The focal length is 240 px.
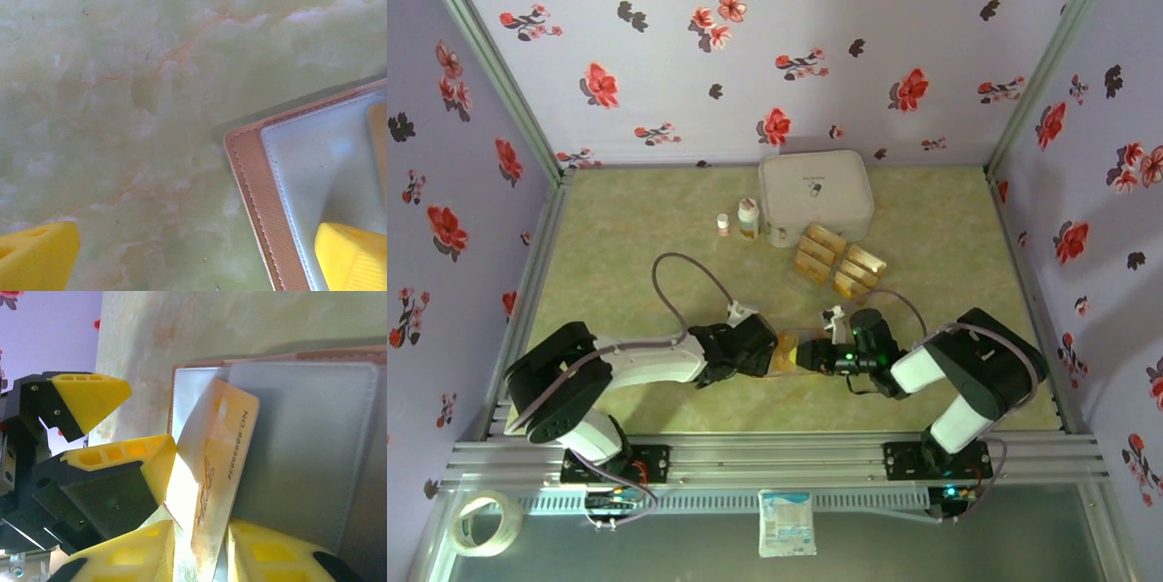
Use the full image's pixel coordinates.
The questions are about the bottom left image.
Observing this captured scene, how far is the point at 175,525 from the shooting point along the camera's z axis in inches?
6.64

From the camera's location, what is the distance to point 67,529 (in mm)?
118

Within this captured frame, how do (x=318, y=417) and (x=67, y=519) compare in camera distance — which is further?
(x=67, y=519)

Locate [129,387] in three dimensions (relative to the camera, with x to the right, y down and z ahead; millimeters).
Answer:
(-62, -46, 221)

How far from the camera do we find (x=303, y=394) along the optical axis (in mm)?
86

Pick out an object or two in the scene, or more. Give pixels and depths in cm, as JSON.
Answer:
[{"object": "golden credit card", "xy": [224, 473], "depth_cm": 10.2}]

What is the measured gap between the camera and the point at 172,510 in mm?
168

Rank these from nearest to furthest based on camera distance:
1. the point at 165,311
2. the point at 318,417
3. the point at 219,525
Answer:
the point at 318,417, the point at 219,525, the point at 165,311

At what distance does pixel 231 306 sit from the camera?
0.127 meters

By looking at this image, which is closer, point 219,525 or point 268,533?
point 268,533

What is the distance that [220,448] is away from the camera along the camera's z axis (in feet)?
0.348

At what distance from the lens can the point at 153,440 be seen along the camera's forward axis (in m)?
0.139

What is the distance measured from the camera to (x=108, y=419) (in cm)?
39.7

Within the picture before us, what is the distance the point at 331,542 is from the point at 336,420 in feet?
0.129

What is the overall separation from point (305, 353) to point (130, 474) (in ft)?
0.303

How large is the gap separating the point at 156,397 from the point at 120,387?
3.6 centimetres

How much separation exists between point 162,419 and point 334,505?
0.147m

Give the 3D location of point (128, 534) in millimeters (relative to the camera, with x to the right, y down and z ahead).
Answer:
(-22, 33, 78)
